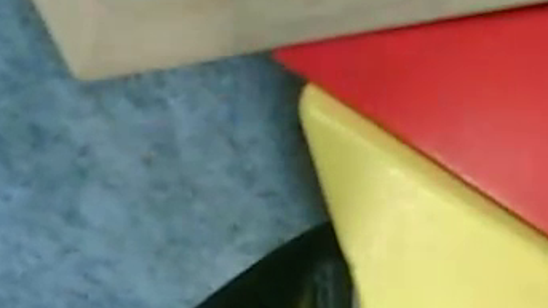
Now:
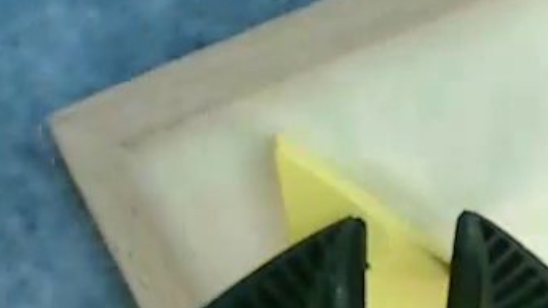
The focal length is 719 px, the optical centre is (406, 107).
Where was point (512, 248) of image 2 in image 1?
on the gripper
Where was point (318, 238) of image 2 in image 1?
on the gripper
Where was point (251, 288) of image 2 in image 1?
on the gripper
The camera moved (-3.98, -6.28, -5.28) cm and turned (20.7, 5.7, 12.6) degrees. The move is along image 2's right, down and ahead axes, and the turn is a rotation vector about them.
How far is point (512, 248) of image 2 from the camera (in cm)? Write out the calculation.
Same point in image 1: it moves with the camera, so can't triangulate
Estimated depth ≈ 11.0 cm
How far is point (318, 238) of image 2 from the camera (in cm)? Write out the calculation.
Same point in image 1: it moves with the camera, so can't triangulate
Estimated depth ≈ 11.3 cm
